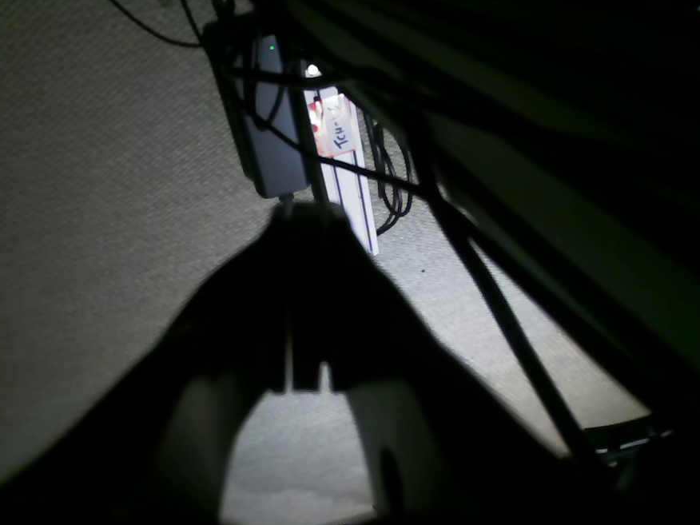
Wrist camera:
I need to know which of the surface at (73, 292) and the surface at (2, 148) is farther from the camera.
The surface at (73, 292).
How far back from the lens is the surface at (210, 124)?
64.2 centimeters.
hey which is further back, the surface at (120, 113) or the surface at (214, 209)
The surface at (214, 209).
Tell me: the surface at (45, 362) or the surface at (141, 198), which is nearer the camera?
The surface at (141, 198).
